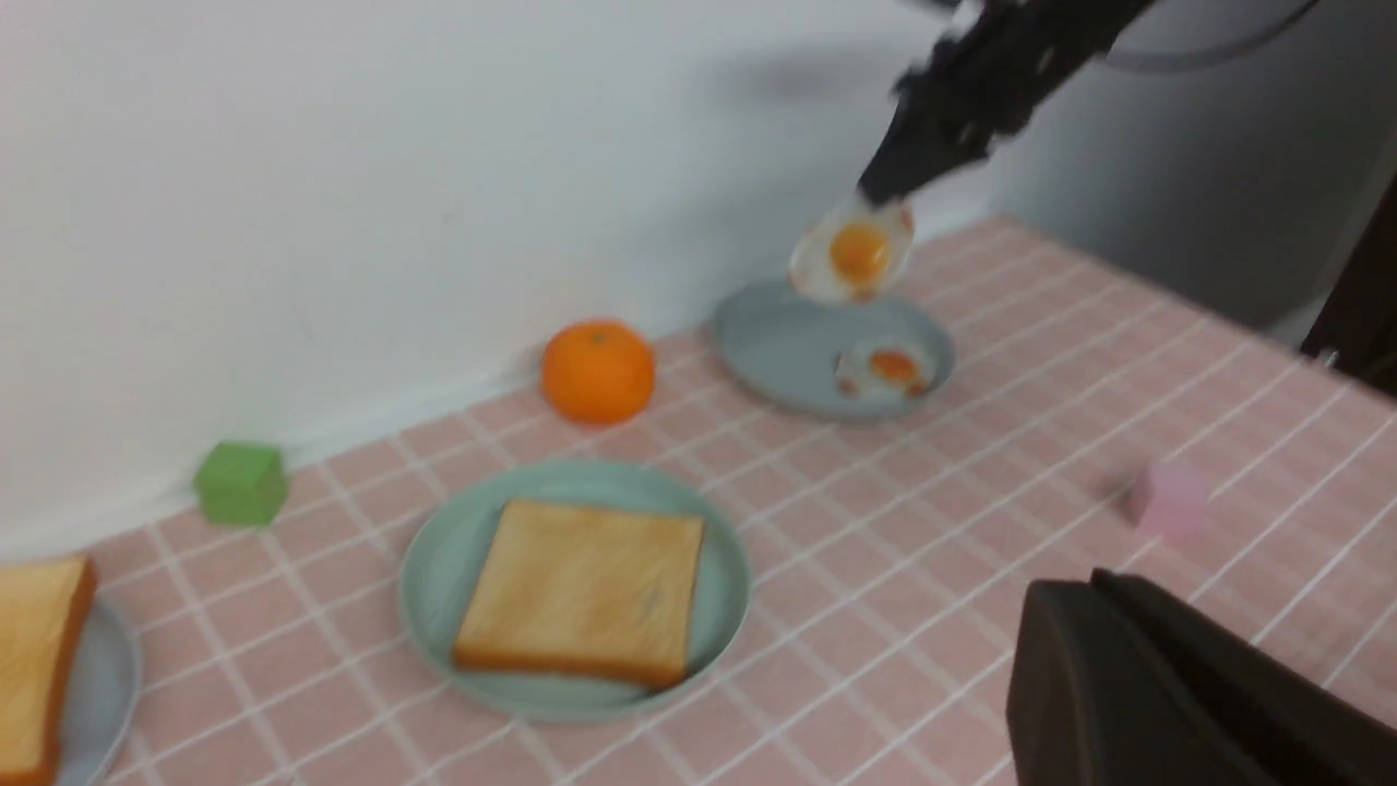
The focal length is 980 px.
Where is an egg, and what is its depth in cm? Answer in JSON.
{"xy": [851, 249], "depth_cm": 61.3}
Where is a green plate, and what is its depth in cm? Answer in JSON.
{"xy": [550, 697], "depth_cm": 49.9}
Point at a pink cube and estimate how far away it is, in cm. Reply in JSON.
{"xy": [1171, 492], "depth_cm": 64.3}
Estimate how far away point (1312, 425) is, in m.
0.78
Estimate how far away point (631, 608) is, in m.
0.51
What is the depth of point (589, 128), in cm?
63.7
